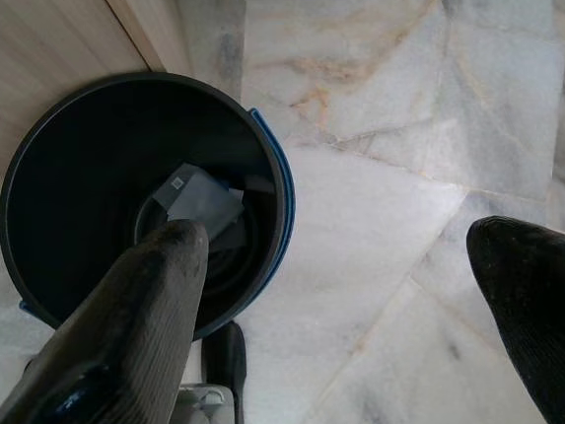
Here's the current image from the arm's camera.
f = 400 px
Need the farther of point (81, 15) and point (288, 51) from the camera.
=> point (288, 51)
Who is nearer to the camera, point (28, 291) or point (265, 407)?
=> point (28, 291)
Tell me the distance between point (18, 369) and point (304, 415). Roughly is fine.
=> around 461 millimeters
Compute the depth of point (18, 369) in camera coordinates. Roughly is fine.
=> around 633 millimeters
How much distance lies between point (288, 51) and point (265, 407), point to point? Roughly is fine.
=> around 603 millimeters
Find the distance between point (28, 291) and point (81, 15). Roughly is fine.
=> around 257 millimeters
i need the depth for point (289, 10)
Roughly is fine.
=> around 719 millimeters
